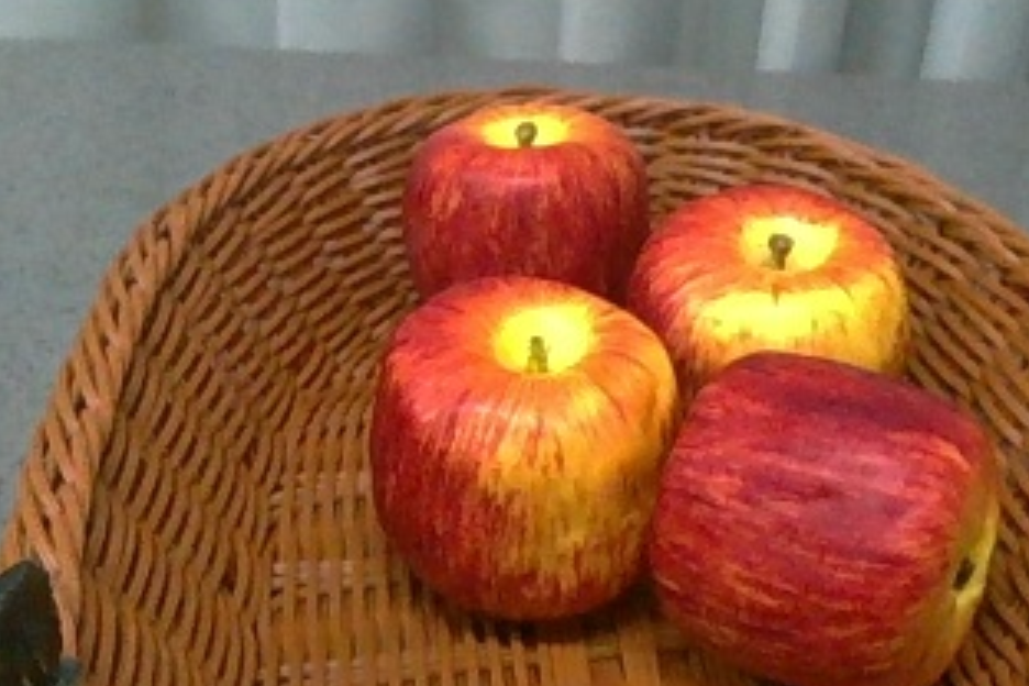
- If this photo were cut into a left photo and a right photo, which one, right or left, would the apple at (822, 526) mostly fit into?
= right
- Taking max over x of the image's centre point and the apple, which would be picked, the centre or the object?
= the object
